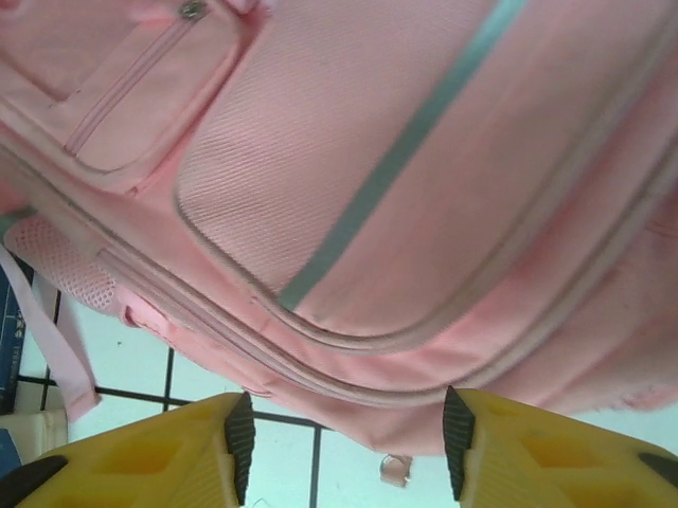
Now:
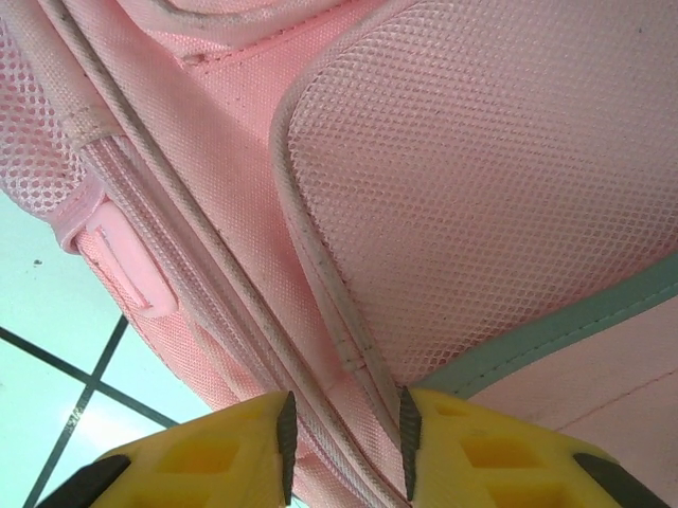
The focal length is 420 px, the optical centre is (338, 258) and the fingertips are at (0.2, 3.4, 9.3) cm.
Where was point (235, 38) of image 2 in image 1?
[143, 172]
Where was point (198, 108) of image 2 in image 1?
[144, 215]
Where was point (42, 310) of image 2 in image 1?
[128, 369]
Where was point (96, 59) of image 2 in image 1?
[88, 215]
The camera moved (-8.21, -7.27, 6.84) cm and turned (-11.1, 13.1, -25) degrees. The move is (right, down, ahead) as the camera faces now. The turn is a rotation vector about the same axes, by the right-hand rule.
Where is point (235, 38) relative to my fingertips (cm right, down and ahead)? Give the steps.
Match in image 1: (143, 172)
Lens distortion: small
With the camera's turn undone = (143, 172) rotated by (11.1, -13.1, 25) degrees = (80, -53)
Shift in x = 80 - 235 = -155 px
Pixels from centre = 80 - 338 = -258 px
Depth = (focal length * move right - pixels from centre * move ahead) / shift = (420 * (-8.21) - (-258) * 6.84) / (-155) = (-3448.2 - (-1764.72)) / (-155) = -1683.48 / (-155) = 10.9 cm
Right of the camera = (x - centre x) * depth / focal length = (235 - 338) * 10.9 / 420 = -2.7 cm
Down from the camera = (y - centre y) * depth / focal length = (38 - 258) * 10.9 / 420 = -5.7 cm
Offset = (right, down, depth) - fingertips = (-2.7, -5.7, 10.9) - (0.2, 3.4, 9.3) = (-2.9, -9.1, 1.6) cm
If I closed now, would that point be between the fingertips? no
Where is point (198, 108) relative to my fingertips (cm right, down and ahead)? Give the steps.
Match in image 1: (144, 215)
Lens distortion: small
With the camera's turn undone = (144, 215) rotated by (11.1, -13.1, 25) degrees = (63, -1)
Shift in x = 63 - 198 = -135 px
Pixels from centre = 63 - 338 = -275 px
Depth = (focal length * move right - pixels from centre * move ahead) / shift = (420 * (-8.21) - (-275) * 6.84) / (-135) = (-3448.2 - (-1881)) / (-135) = -1567.2 / (-135) = 11.6 cm
Right of the camera = (x - centre x) * depth / focal length = (198 - 338) * 11.6 / 420 = -3.9 cm
Down from the camera = (y - centre y) * depth / focal length = (108 - 258) * 11.6 / 420 = -4.1 cm
Offset = (right, down, depth) - fingertips = (-3.9, -4.1, 11.6) - (0.2, 3.4, 9.3) = (-4.1, -7.5, 2.3) cm
If I closed now, would that point be between the fingertips? no
